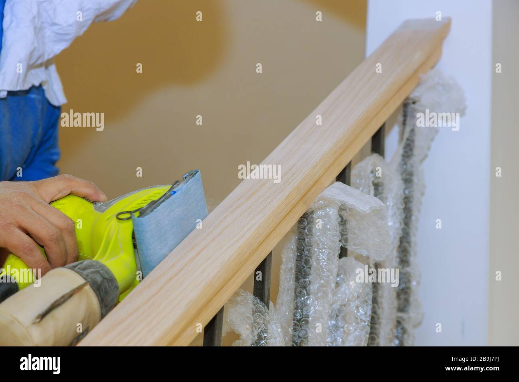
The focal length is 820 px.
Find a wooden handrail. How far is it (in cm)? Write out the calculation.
Location: (270, 200)
Endpoints: (127, 343), (446, 21)
Apparent span = √((446 - 127)² + (343 - 21)²) = 453 px
Physical span ≈ 77.2 cm
Distance from the camera = focal length · physical span / apparent span = 820 · 77.2 / 453 = 139.7 cm
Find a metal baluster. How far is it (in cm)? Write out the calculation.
Location: (405, 229)
Endpoints: (401, 345), (407, 102)
Apparent span = √((407 - 401)² + (345 - 102)²) = 243 px
Physical span ≈ 53.5 cm
Distance from the camera = focal length · physical span / apparent span = 820 · 53.5 / 243 = 180.5 cm
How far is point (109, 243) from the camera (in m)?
1.422
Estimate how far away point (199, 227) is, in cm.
138.7
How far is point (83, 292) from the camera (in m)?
1.286
